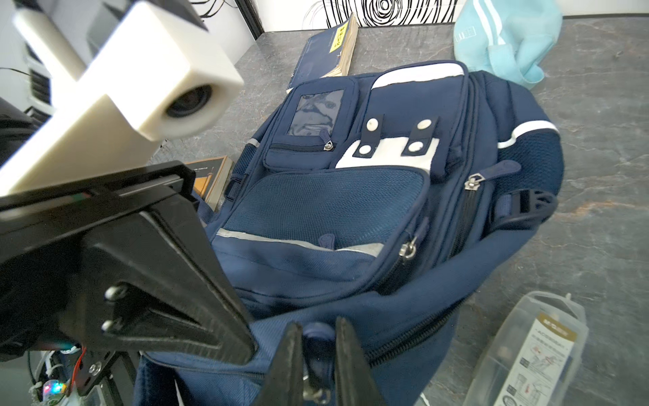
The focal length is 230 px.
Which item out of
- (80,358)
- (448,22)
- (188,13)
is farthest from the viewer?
(448,22)

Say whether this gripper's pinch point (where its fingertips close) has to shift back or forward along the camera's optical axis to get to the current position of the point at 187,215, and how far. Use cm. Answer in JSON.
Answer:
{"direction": "forward", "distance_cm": 2.1}

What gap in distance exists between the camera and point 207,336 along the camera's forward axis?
107 millimetres

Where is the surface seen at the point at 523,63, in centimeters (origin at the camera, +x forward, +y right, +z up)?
(26.0, 23.7, 14.9)

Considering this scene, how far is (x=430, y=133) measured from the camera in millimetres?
239

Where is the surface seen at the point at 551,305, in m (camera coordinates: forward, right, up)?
(0.192, 0.199, -0.082)

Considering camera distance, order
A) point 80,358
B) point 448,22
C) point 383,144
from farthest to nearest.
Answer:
point 448,22
point 80,358
point 383,144

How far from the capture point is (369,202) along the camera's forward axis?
0.606 ft

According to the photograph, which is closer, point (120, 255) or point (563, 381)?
point (120, 255)

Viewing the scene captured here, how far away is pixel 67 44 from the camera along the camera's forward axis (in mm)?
63

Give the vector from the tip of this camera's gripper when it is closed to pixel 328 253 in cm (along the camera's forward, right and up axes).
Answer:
(5.6, 0.8, 1.8)

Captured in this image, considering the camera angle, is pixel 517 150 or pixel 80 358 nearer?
pixel 517 150

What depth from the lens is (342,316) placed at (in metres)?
0.100

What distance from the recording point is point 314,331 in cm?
8.4

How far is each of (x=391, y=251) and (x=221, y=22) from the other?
0.819 meters

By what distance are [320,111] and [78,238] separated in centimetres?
30.7

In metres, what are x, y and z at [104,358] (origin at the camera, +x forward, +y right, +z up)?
(0.327, -0.307, -0.212)

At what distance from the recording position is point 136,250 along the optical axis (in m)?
0.089

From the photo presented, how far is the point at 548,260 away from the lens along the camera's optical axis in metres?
0.215

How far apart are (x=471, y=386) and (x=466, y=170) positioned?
0.551 ft

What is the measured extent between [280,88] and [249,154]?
0.240m

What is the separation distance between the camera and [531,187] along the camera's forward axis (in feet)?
0.537

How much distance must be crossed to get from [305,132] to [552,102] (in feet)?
1.043

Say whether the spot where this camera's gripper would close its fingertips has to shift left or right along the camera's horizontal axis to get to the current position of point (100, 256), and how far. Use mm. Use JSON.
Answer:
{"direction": "left", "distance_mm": 79}

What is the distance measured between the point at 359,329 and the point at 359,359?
35mm

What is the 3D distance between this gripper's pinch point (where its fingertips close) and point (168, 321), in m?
0.075

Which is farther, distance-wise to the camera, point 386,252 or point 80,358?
point 80,358
